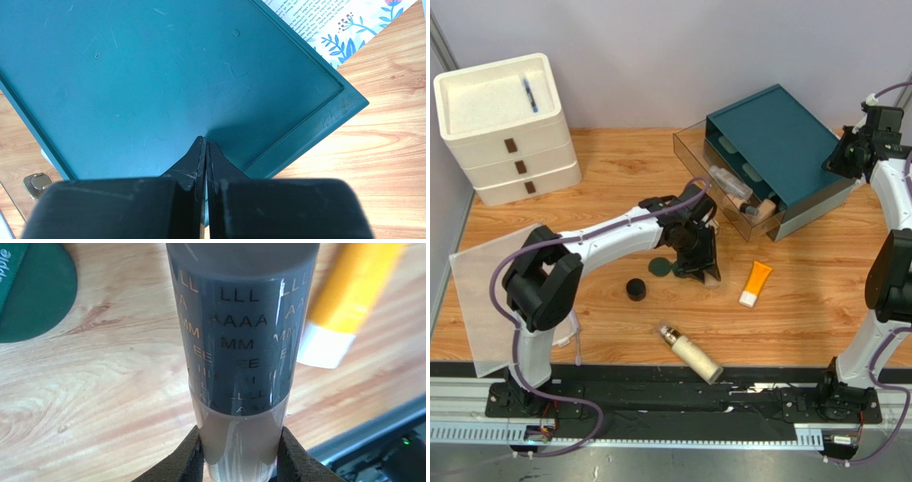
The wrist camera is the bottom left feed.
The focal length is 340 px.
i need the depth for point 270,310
About 6.9 cm.
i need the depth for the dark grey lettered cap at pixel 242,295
About 6.6 cm.
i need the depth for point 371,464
About 38.5 cm.
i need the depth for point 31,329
About 14.2 cm.
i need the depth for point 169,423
About 21.6 cm.
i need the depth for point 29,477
About 19.4 cm.
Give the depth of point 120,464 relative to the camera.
About 22.0 cm.
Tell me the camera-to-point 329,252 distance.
About 18.7 cm.
